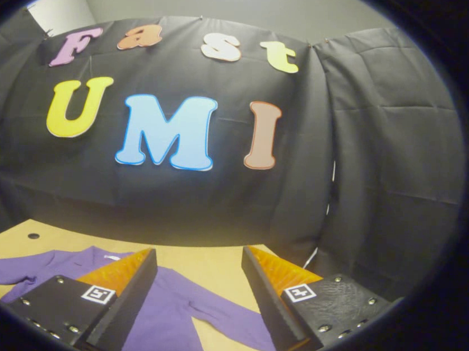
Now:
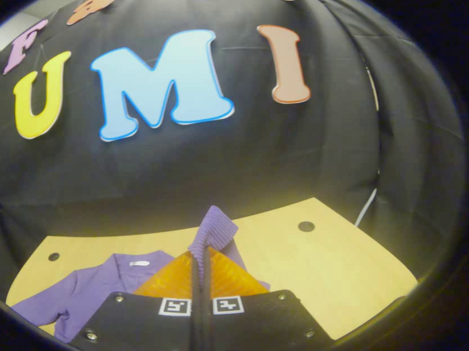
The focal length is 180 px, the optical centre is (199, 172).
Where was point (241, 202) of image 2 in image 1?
[201, 234]
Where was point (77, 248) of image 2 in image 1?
[58, 235]
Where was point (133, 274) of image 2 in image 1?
[103, 263]
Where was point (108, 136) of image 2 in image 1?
[121, 159]
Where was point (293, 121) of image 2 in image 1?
[257, 181]
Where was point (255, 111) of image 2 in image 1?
[229, 169]
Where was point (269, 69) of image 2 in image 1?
[248, 139]
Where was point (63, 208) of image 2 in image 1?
[58, 201]
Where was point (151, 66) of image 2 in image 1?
[167, 119]
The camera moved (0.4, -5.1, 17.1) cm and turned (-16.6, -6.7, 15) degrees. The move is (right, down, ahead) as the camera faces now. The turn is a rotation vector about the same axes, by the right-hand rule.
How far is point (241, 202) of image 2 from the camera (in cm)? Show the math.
In image 1: (201, 234)
Lens distortion: too large to triangulate
Depth: about 53.5 cm
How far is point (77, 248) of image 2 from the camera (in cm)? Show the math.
In image 1: (58, 235)
Lens distortion: too large to triangulate
Depth: about 45.9 cm
